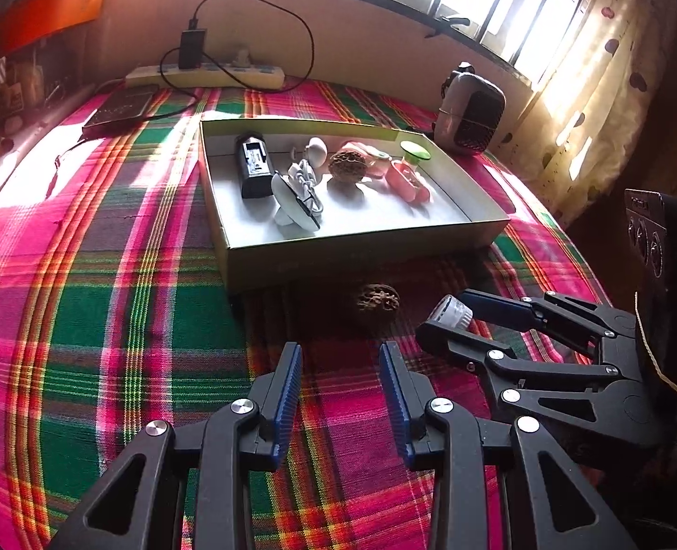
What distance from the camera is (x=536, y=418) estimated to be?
0.258 ft

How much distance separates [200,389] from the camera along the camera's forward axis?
0.372ft

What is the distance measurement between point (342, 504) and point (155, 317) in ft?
0.411

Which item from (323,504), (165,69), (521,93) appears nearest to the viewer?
(323,504)

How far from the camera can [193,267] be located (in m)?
0.152

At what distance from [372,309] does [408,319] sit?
41 mm

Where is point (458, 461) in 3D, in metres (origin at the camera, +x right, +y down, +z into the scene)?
(0.028, 0.044, 0.055)

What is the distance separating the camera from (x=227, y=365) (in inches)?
4.92

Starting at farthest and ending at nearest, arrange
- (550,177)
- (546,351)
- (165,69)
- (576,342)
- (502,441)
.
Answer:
1. (550,177)
2. (165,69)
3. (546,351)
4. (576,342)
5. (502,441)

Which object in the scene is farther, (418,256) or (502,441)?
(418,256)

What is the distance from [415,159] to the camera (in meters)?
0.273

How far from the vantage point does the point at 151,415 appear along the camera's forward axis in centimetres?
9.8

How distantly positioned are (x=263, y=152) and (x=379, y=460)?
210 millimetres

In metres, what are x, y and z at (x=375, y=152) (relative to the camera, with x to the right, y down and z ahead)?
(0.035, -0.115, 0.257)

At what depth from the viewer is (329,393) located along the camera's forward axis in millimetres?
131

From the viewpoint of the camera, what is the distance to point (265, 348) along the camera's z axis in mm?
136

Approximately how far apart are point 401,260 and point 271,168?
0.113 metres

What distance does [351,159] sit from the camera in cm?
22.7

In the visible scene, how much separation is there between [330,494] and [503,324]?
0.143 metres

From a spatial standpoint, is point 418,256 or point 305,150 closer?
point 418,256

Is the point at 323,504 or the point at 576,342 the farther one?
the point at 576,342

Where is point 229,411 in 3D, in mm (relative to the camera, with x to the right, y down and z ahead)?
(-32, 40, 75)

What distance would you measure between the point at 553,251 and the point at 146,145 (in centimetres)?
49.3
